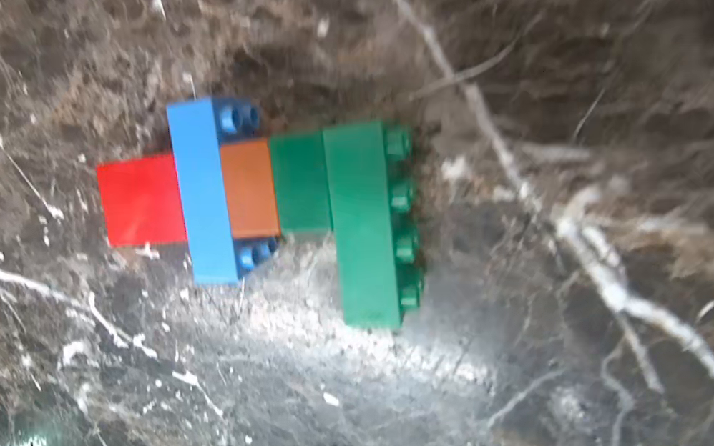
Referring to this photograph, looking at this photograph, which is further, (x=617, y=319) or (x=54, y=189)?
(x=54, y=189)

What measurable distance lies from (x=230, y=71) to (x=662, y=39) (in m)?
0.145

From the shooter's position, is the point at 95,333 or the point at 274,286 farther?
the point at 95,333

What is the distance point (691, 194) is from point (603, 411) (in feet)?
0.246

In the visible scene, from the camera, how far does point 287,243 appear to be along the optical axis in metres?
0.203

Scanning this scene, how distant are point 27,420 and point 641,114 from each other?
33.4 cm

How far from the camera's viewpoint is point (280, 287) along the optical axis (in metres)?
0.208

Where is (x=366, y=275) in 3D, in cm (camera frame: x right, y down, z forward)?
(0.2, 1.7, 16.5)

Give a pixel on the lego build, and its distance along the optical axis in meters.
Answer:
[252, 191], 0.168 meters

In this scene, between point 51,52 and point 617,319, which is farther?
point 51,52

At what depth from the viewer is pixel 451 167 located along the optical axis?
184mm

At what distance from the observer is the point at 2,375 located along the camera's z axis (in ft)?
0.846

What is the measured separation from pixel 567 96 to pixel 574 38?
0.017m

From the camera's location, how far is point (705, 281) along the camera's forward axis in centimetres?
17.6

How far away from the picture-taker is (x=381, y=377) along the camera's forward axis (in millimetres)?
205

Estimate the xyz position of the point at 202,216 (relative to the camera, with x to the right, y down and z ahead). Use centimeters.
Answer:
(-5.8, -0.2, 17.3)

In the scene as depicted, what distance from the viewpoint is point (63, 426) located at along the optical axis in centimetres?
25.4

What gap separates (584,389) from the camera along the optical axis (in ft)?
0.623
